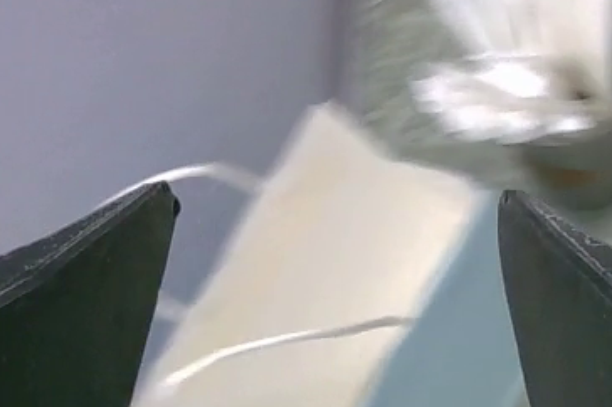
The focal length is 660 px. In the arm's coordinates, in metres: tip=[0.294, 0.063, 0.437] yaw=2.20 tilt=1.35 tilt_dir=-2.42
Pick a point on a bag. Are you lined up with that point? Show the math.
Bag: at (337, 380)
Where the gripper would land, going straight down: (569, 372)
Gap right in the image ~ -0.075 m
Gap up in the image ~ -0.025 m
Image right, in the arm's axes = (cos(yaw), sin(yaw)) = (cos(2.20), sin(2.20)) = (-0.589, 0.808)
Image up, in the arm's axes = (-sin(yaw), cos(yaw)) = (-0.808, -0.589)
Move = gap right * image right + gap up * image up = -0.075 * (-0.589, 0.808) + (-0.025) * (-0.808, -0.589) = (0.064, -0.046) m
New position = tip + move = (0.294, 0.063) + (0.064, -0.046) = (0.358, 0.017) m
Length of the move = sqrt(0.064**2 + (-0.046)**2) = 0.079 m
Lined up (within 0.02 m)? 0.079 >= 0.02, so no
